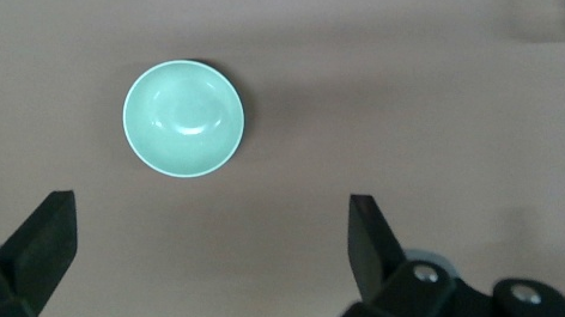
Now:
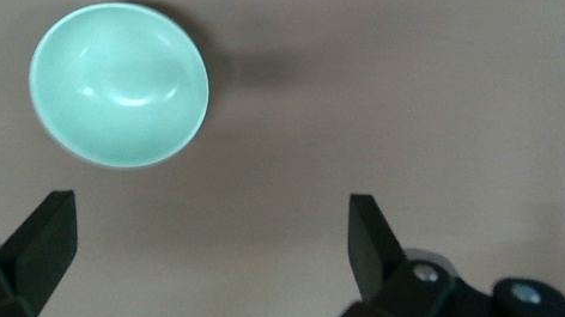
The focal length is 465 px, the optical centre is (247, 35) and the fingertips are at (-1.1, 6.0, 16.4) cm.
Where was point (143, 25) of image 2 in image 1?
[198, 76]
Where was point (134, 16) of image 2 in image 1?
[192, 69]
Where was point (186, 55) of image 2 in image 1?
[227, 97]
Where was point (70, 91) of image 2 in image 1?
[147, 123]
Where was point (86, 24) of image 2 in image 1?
[160, 75]
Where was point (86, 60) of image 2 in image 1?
[158, 101]
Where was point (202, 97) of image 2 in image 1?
[239, 126]
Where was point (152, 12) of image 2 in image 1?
[205, 66]
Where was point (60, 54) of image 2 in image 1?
[142, 97]
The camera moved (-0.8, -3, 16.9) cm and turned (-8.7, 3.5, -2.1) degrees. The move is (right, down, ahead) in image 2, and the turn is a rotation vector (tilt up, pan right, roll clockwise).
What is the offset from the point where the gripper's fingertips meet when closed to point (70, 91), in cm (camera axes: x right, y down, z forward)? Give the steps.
In image 1: (147, 123)
Lens distortion: small
With the camera's turn undone = (147, 123) rotated by (8.7, -3.5, 2.1) degrees = (117, 48)
Shift in x = 117 - 70 = 47 px
Pixels from centre = 117 - 247 = -130 px
Depth = (focal length * move right - pixels from centre * move ahead) / shift = (465 * (-0.8) - (-130) * 16.9) / 47 = (-372 - (-2197)) / 47 = 1825 / 47 = 38.8 cm
Right of the camera = (x - centre x) * depth / focal length = (70 - 247) * 38.8 / 465 = -14.8 cm
Down from the camera = (y - centre y) * depth / focal length = (91 - 35) * 38.8 / 465 = 4.7 cm
Offset = (right, down, depth) - fingertips = (-14.8, 4.7, 38.8) - (-1.1, 6.0, 16.4) = (-13.7, -1.3, 22.4) cm
Is that point where the fingertips would close? no
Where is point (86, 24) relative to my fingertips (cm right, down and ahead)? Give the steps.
In image 1: (160, 75)
Lens distortion: small
With the camera's turn undone = (160, 75) rotated by (8.7, -3.5, 2.1) degrees = (130, 1)
Shift in x = 130 - 86 = 44 px
Pixels from centre = 130 - 247 = -117 px
Depth = (focal length * move right - pixels from centre * move ahead) / shift = (465 * (-0.8) - (-117) * 16.9) / 44 = (-372 - (-1977.3)) / 44 = 1605.3 / 44 = 36.5 cm
Right of the camera = (x - centre x) * depth / focal length = (86 - 247) * 36.5 / 465 = -12.6 cm
Down from the camera = (y - centre y) * depth / focal length = (24 - 35) * 36.5 / 465 = -0.9 cm
Offset = (right, down, depth) - fingertips = (-12.6, -0.9, 36.5) - (-1.1, 6.0, 16.4) = (-11.5, -6.9, 20.1) cm
Is that point where the fingertips would close? no
